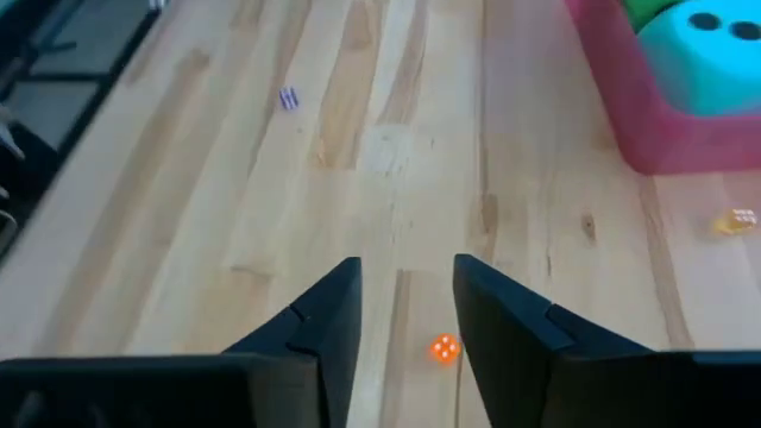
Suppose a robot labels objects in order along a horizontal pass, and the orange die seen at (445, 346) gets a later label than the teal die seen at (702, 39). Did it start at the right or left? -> right
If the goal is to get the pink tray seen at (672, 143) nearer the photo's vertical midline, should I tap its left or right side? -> right
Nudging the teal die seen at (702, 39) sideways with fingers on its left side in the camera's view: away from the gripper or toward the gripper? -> away from the gripper
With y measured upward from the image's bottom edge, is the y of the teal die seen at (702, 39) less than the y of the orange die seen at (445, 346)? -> no
